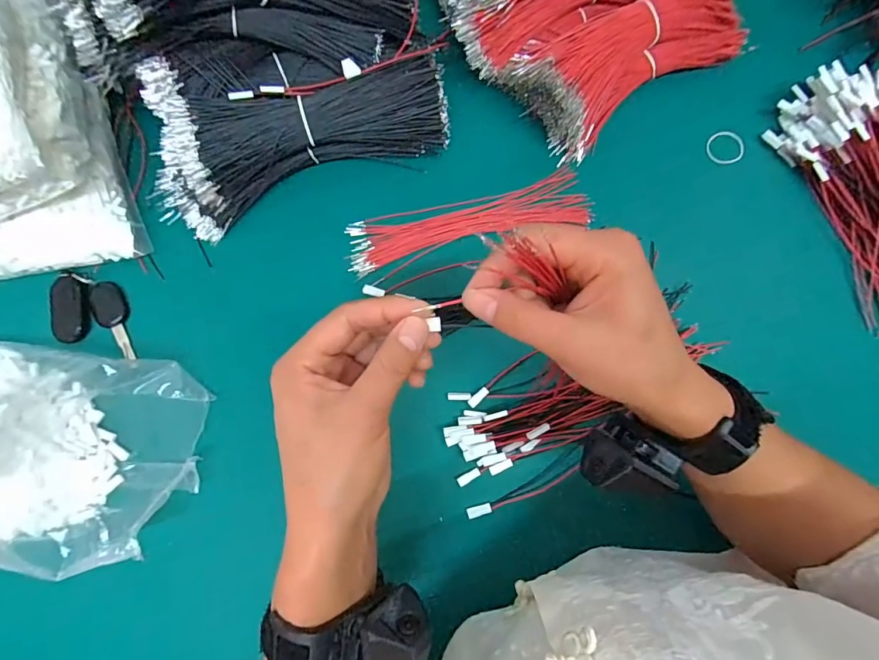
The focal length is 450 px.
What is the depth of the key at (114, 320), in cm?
39.2
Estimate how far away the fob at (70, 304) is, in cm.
38.5
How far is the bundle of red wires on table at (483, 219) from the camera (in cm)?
42.2
